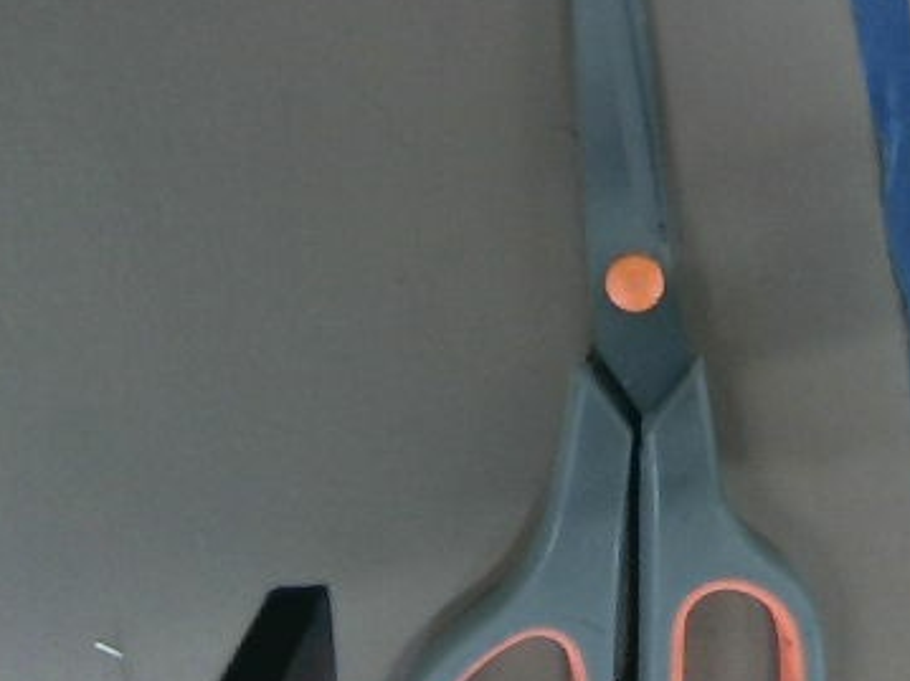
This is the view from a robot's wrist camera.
[request] how much to nudge the hand left or right for the scissors
[reply] 4 mm left.
[request] How far in front of the tool tip does the scissors sit along the gripper's axis, ignoring sideways offset?
[reply] 50 mm.
